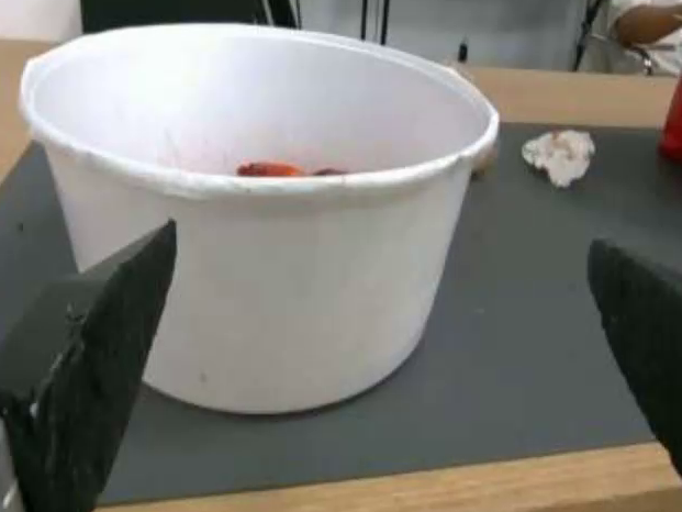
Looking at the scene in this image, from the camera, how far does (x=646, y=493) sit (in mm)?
231

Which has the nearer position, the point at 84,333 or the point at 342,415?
the point at 84,333

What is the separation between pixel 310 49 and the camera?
36.5cm

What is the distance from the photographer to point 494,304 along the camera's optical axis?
12.79 inches

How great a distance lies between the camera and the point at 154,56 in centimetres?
33.3

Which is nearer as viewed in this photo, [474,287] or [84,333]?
[84,333]

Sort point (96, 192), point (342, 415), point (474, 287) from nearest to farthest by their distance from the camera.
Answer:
point (96, 192), point (342, 415), point (474, 287)

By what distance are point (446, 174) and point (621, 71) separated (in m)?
2.173

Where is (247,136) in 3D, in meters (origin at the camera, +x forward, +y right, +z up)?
(0.372, -0.065, 0.062)

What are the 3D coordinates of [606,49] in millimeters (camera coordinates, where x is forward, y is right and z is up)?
(2095, 1045, 607)

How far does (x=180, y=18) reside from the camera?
624 millimetres

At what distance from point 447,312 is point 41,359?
0.257 metres

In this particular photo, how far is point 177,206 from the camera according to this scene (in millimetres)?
179

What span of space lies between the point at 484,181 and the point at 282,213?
331 millimetres

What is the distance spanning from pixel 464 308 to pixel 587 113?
0.478 meters

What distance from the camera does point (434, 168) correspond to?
20.0 centimetres

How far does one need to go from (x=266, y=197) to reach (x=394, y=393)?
11.7cm

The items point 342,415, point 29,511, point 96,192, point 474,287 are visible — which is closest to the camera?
point 29,511

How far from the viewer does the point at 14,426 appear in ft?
0.245

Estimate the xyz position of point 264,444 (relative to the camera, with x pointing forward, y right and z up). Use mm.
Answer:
(230, -33, -61)

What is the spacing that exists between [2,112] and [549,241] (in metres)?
0.487

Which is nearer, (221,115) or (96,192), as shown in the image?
(96,192)

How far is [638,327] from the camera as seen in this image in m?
0.107
